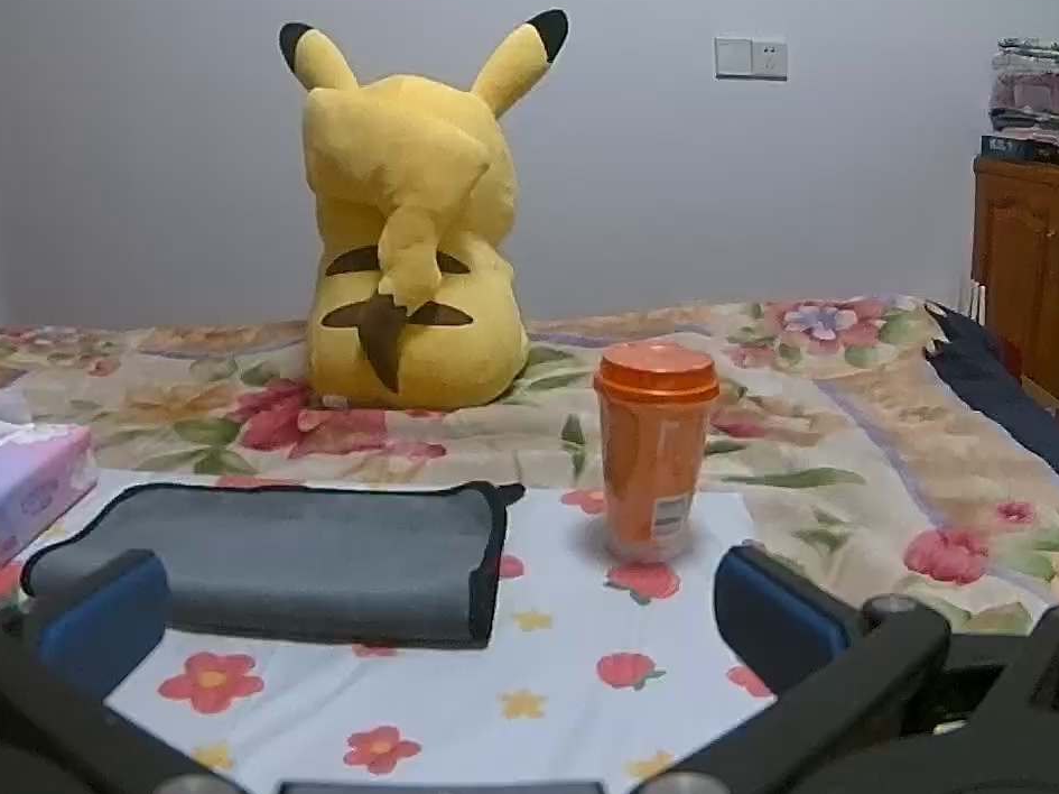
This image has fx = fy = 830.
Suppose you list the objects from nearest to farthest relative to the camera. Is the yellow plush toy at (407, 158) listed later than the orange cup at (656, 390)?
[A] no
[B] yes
B
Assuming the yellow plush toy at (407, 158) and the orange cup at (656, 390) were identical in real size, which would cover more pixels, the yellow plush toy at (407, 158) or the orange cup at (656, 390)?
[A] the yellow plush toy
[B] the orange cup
B
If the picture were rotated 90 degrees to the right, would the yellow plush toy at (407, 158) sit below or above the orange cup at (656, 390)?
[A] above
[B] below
A
